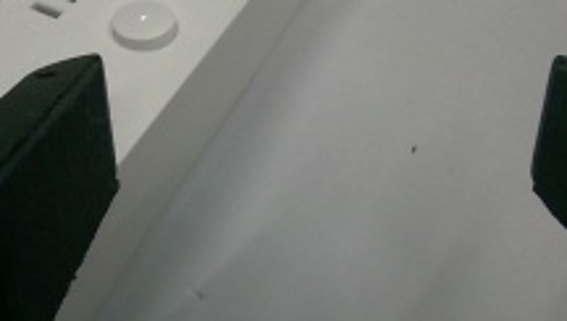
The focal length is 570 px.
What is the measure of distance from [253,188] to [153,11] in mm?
49

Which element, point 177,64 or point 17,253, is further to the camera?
point 177,64

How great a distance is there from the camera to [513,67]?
17.8 centimetres

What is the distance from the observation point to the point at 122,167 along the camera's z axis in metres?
0.107

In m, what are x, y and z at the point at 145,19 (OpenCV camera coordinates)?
(-0.031, -0.032, 0.127)

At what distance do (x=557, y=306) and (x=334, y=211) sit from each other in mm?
54

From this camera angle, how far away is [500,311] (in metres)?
0.129

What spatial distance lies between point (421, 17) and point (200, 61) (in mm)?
96

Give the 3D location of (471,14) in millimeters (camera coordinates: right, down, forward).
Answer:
(65, -50, 192)

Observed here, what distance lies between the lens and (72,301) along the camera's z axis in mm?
110

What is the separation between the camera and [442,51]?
0.180 m

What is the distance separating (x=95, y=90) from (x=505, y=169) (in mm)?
111

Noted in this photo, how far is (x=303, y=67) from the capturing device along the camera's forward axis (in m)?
0.171

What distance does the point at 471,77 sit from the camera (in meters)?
0.174

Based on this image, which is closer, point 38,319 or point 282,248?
point 38,319

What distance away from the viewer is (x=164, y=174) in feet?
0.423

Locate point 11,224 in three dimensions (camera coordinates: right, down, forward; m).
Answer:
(-0.032, 0.007, 0.068)

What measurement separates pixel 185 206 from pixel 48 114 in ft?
0.212

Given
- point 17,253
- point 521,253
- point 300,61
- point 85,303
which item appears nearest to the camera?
point 17,253

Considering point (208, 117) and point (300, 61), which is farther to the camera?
point (300, 61)

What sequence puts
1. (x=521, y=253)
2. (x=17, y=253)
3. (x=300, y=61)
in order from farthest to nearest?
(x=300, y=61), (x=521, y=253), (x=17, y=253)

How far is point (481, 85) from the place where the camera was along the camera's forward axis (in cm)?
17.2
